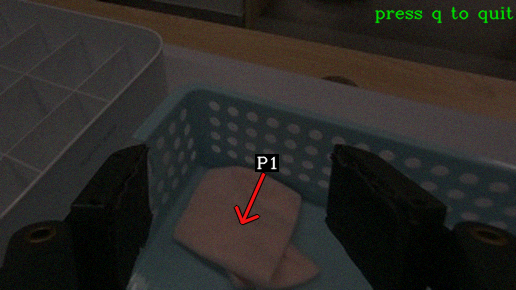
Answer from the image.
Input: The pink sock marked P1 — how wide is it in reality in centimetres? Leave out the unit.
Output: 10.1
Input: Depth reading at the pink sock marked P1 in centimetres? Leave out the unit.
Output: 24.2
